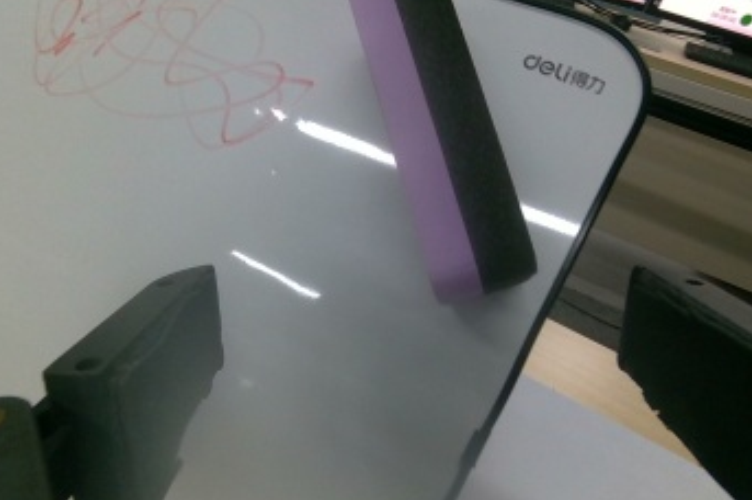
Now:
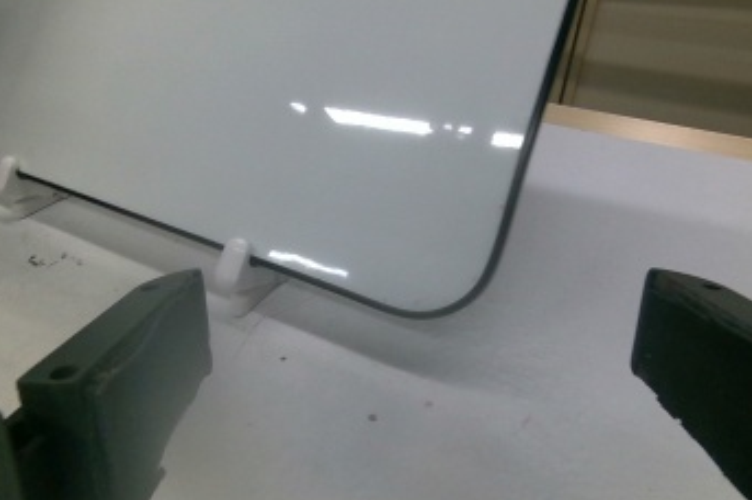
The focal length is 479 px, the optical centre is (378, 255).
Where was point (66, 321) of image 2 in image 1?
out of view
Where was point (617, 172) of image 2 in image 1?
[518, 440]
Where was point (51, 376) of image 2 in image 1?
on the gripper
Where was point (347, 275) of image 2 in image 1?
out of view
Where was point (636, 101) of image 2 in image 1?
hidden
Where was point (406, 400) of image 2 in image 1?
out of view
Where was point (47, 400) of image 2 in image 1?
on the gripper
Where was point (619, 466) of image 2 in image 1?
out of view
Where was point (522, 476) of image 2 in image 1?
out of view
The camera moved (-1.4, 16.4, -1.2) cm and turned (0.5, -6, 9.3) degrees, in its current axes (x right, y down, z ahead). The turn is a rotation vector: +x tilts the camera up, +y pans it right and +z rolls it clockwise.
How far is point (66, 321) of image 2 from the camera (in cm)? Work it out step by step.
Same point in image 1: out of view, so can't triangulate
Depth by eye ≈ 21.6 cm
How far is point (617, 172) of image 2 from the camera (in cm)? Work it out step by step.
Same point in image 1: (518, 440)
Lens distortion: small
Without the rotation = (518, 440) rotated by (-0.5, 6, -9.3) degrees = (605, 422)
Parallax in y = 422 − 172 = 250 px
Pixels from centre = 422 − 255 = 167 px
Depth = (focal length × move down − pixels from centre × move ahead) / parallax = (479 × 16.4 − 167 × (-1.2)) / 250 = (7855.6 − (-200.4)) / 250 = 8056 / 250 = 32.2 cm
